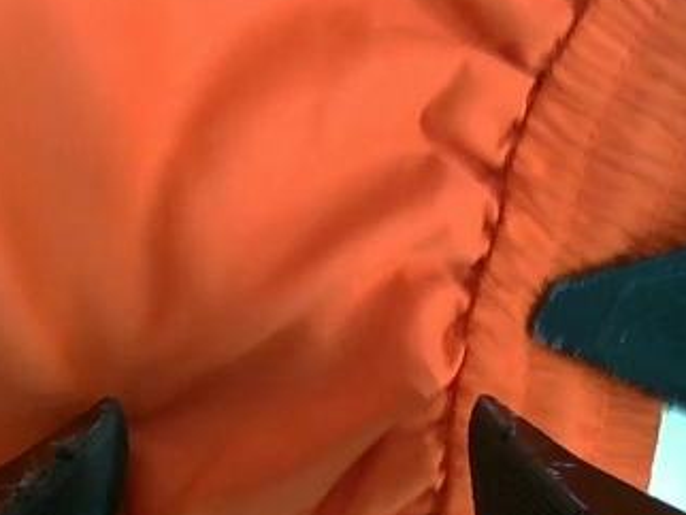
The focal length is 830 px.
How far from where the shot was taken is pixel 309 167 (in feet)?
0.524

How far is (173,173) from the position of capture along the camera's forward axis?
0.147 meters

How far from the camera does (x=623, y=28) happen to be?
17.2cm

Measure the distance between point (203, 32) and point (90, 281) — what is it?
0.050m

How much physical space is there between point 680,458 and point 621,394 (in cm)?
17.2

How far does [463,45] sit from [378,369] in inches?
2.71

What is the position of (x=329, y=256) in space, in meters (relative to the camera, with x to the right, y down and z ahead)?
(-0.003, 0.000, 0.161)

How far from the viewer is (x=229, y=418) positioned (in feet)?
0.500

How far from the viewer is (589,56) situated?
17.1 cm

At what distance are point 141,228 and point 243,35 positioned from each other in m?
0.043

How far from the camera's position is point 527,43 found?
174 mm

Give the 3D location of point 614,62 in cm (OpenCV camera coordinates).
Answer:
(5.4, -3.8, 17.0)

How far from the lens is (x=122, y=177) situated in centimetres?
14.1

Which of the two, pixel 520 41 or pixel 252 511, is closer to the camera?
pixel 252 511

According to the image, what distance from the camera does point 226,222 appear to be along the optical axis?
0.489ft

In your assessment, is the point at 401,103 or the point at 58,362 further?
the point at 401,103

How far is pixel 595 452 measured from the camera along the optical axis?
0.169 m

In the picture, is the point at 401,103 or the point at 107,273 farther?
the point at 401,103

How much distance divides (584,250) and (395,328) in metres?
0.041

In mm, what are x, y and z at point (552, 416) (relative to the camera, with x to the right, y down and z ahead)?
(42, 32, 167)

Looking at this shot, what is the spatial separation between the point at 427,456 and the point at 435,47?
3.25 inches
